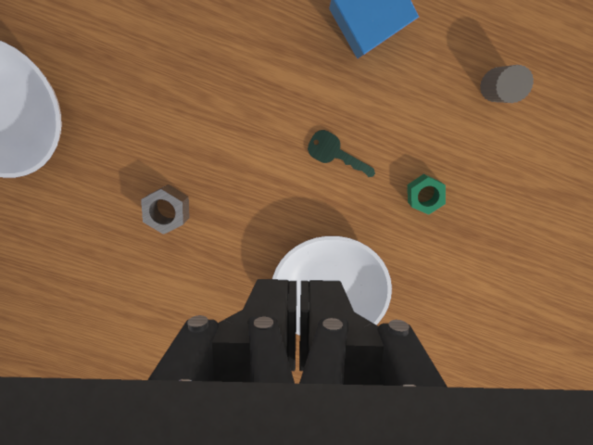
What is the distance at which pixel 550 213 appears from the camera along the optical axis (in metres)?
0.31

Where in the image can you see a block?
[371, 20]

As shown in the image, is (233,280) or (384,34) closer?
(384,34)

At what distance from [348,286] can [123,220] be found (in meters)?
0.20

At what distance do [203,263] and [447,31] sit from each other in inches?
10.20

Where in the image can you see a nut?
(431, 203)

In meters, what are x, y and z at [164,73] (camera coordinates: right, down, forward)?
(-0.097, -0.110, 0.288)

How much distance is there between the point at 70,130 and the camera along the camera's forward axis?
30.4 cm

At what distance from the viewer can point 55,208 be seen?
32.5cm

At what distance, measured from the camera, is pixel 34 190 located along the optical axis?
12.61 inches

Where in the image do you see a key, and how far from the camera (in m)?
(334, 151), 0.299 m

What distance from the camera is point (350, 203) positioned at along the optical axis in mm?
315

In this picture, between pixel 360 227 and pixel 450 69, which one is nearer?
pixel 450 69

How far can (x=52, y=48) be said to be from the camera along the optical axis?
0.935ft

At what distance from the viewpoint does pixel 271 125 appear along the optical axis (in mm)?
297

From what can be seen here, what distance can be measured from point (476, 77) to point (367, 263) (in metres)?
0.16

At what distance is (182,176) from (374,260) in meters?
0.17

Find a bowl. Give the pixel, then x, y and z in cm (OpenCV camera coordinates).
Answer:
[345, 267], at (4.1, 3.8, 32.8)

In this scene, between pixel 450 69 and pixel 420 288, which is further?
pixel 420 288

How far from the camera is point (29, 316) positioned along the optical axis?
1.180 feet

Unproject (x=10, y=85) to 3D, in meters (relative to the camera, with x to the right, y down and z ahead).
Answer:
(-0.213, -0.102, 0.291)

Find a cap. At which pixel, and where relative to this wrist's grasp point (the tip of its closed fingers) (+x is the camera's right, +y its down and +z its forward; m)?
(507,83), offset (0.139, -0.118, 0.139)
